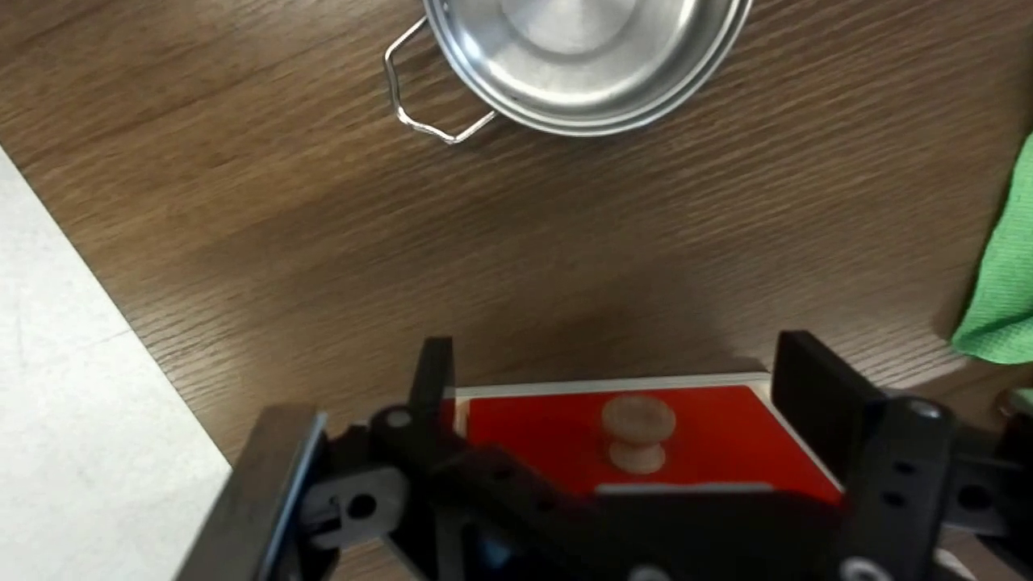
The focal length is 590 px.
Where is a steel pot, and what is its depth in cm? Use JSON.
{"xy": [579, 65], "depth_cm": 20.6}
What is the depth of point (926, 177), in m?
0.23
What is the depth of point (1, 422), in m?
1.05
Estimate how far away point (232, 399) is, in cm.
25.5
